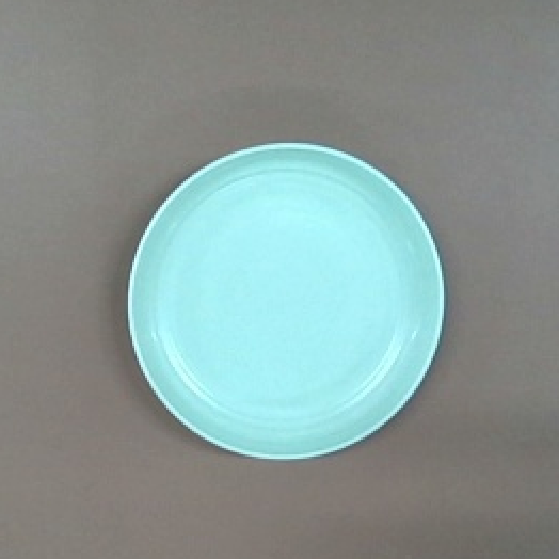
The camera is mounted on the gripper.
What does the mint-green plate at pixel x=286, y=304 measure across? A rough figure will do. 0.20 m
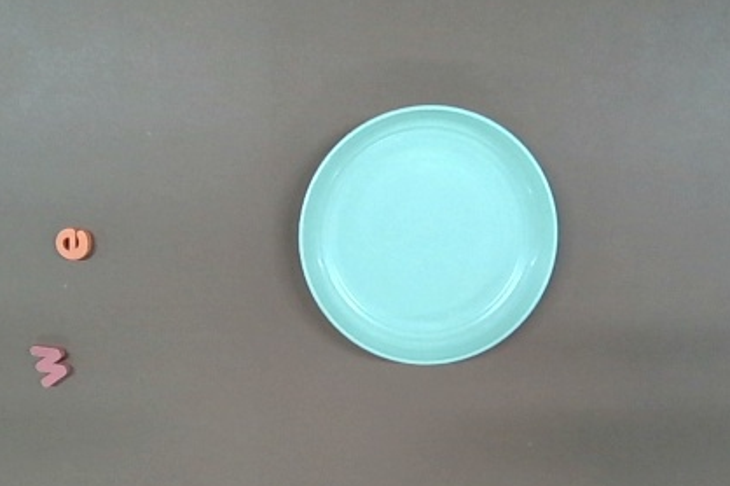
What does the green plate at pixel x=428, y=236 measure across? A rough figure will do. 0.20 m
